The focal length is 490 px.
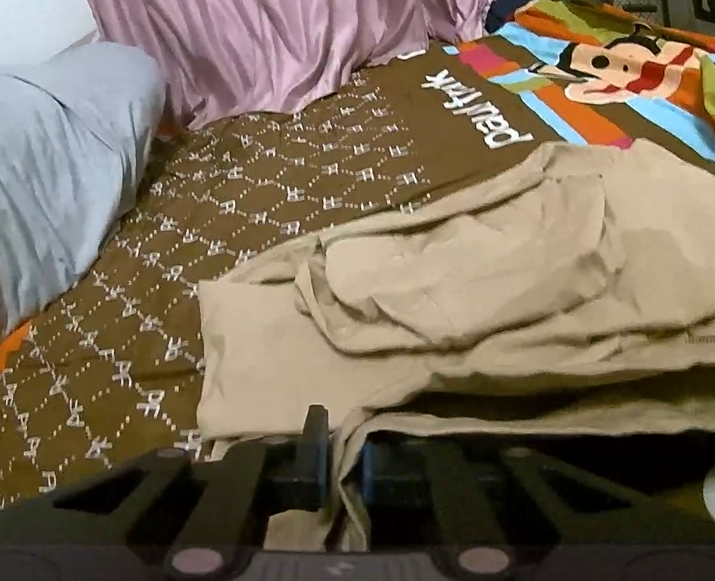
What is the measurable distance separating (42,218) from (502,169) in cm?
68.5

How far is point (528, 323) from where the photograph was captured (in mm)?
331

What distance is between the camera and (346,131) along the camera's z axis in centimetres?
82.9

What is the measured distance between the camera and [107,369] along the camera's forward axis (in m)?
0.473

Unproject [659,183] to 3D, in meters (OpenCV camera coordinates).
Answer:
(0.322, -0.114, 0.440)

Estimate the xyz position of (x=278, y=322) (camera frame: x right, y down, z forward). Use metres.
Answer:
(-0.072, 0.029, 0.443)

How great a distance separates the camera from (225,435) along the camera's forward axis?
0.341m

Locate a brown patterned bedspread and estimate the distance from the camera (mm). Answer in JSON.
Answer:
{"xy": [218, 214], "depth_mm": 704}

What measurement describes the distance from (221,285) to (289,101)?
25.82 inches

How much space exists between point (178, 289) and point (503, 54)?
0.850m

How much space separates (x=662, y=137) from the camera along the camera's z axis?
1.786 ft

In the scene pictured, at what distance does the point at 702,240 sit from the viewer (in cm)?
35.1

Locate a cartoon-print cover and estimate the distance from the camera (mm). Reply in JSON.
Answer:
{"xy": [665, 75], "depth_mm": 634}

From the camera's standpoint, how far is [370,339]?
37.7cm

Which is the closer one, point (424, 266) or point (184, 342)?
point (424, 266)

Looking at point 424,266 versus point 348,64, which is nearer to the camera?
point 424,266

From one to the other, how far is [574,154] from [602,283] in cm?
24.9

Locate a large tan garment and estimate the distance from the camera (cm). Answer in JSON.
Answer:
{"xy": [501, 293], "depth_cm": 34.0}

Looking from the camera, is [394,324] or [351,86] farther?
[351,86]

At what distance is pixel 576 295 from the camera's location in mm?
333
